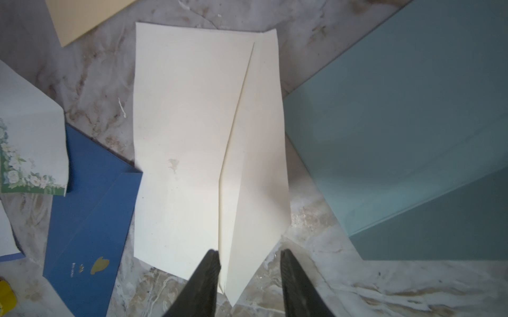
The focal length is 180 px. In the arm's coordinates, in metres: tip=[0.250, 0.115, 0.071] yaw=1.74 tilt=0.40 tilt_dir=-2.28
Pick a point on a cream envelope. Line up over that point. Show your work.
Cream envelope: pixel (187, 137)
Where the gripper would land: (269, 210)
Offset right in the image ≈ -0.073 m
Offset up in the image ≈ 0.055 m
Image right, in the arm's axes = (cos(yaw), sin(yaw)) = (cos(1.74), sin(1.74)) = (-0.168, 0.986)
Image up, in the arm's axes = (-sin(yaw), cos(yaw)) = (-0.986, -0.168)
Move = offset right * image right + offset up * image up = -0.073 * (-0.168, 0.986) + 0.055 * (-0.986, -0.168) = (-0.042, -0.081) m
New position = tip + move = (0.250, 0.115) + (-0.042, -0.081) = (0.208, 0.034) m
Distance to move = sqrt((-0.042)^2 + (-0.081)^2) = 0.091 m
Lined up before the move (within 0.02 m)? 0.091 >= 0.02, so no
